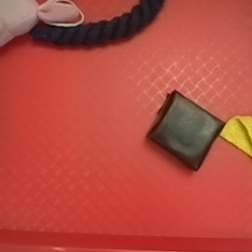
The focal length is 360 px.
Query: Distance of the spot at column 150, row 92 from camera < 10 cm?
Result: No
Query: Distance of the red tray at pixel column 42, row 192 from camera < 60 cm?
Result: Yes
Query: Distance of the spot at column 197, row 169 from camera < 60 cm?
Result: Yes
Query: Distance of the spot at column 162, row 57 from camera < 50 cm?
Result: Yes
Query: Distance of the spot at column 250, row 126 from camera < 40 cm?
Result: Yes
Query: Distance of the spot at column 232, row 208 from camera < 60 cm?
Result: Yes
